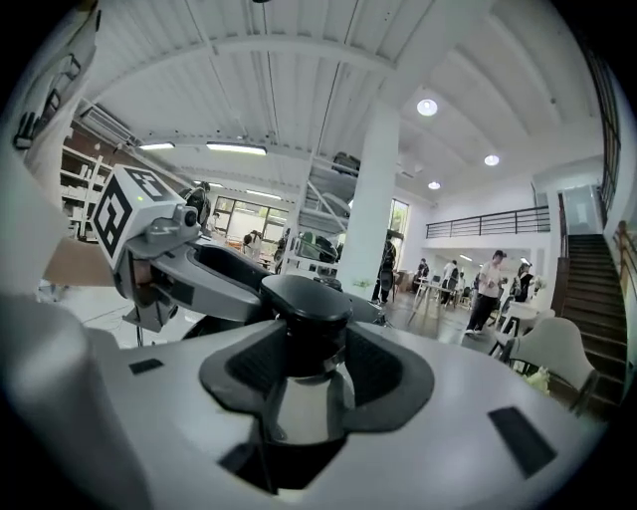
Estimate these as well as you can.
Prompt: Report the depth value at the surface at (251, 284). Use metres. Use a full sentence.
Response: The distance between the lens and the surface at (251, 284) is 0.168 metres.

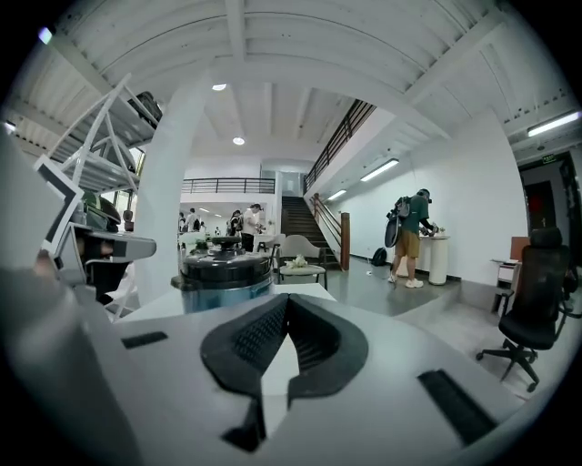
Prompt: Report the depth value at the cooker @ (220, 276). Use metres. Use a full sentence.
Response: The distance between the lens and the cooker @ (220, 276) is 0.263 metres.

